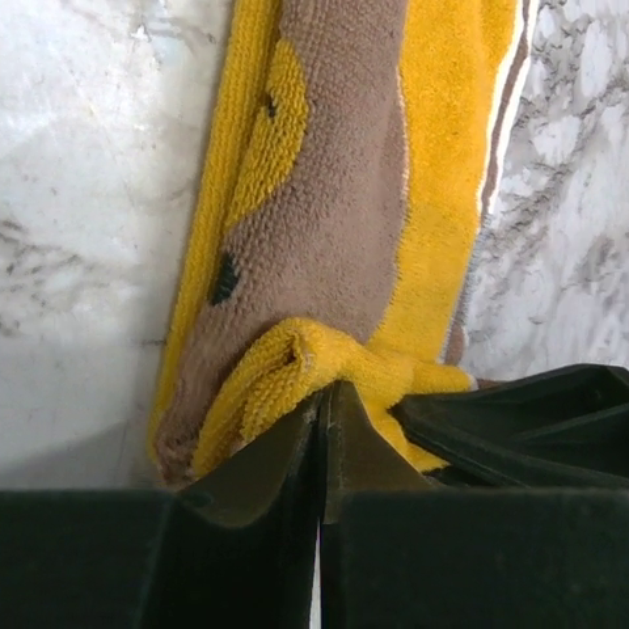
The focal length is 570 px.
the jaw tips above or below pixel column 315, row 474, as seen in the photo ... above
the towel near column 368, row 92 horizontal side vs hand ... right
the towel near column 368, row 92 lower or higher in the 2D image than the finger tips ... higher
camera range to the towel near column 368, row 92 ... 14.1 centimetres
